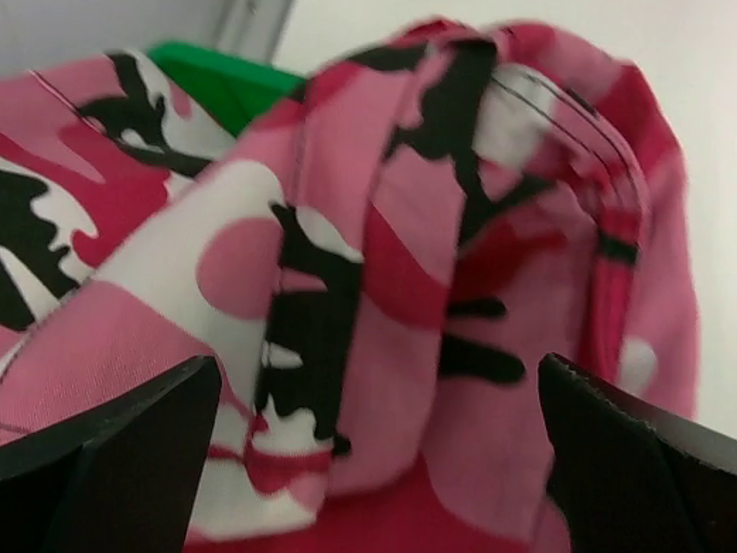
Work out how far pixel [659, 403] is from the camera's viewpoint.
The camera is 0.175 metres from pixel [659, 403].
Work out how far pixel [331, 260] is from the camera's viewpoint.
The camera is 0.176 metres from pixel [331, 260].
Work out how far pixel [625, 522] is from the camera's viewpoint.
The camera is 0.095 metres from pixel [625, 522].
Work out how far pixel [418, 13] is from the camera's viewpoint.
The camera is 0.345 metres from pixel [418, 13].
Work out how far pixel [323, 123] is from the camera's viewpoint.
The camera is 0.169 metres from pixel [323, 123].
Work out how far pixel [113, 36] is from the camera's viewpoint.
The camera is 0.355 metres from pixel [113, 36].
